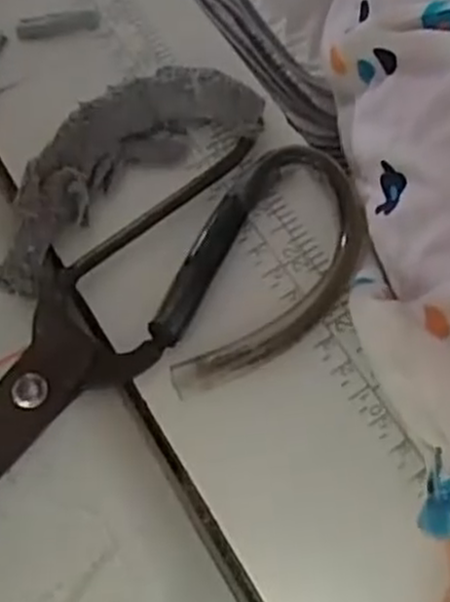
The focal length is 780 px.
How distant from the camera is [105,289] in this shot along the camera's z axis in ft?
0.87

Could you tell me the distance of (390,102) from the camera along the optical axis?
0.25 metres

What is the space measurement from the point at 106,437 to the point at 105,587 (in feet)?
0.14

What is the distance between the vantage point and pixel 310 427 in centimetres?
25.2

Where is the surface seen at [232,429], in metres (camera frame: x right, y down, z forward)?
(0.003, 0.040, 0.251)

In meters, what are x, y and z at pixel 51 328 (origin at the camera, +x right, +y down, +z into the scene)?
(-0.054, 0.008, 0.250)

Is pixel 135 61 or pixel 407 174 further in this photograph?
pixel 135 61

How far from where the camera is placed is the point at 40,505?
0.24 metres

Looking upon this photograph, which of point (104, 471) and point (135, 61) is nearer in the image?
point (104, 471)

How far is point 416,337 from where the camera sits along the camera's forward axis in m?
0.21

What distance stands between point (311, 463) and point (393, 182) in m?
0.09

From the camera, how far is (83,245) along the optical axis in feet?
0.89

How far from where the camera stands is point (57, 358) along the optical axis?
24.7cm

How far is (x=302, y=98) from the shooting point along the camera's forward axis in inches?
24.12

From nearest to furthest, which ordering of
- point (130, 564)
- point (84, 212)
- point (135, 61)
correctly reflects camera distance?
point (130, 564), point (84, 212), point (135, 61)

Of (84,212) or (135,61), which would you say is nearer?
(84,212)

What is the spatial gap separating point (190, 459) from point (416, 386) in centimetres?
7.5

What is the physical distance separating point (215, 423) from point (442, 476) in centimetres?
7.2

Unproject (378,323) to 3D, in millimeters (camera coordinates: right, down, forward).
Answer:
(43, 6, 219)

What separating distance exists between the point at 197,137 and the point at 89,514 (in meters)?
0.13

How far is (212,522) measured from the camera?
0.24 metres

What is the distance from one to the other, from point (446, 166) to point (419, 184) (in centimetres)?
1.1

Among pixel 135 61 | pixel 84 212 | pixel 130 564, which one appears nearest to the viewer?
pixel 130 564
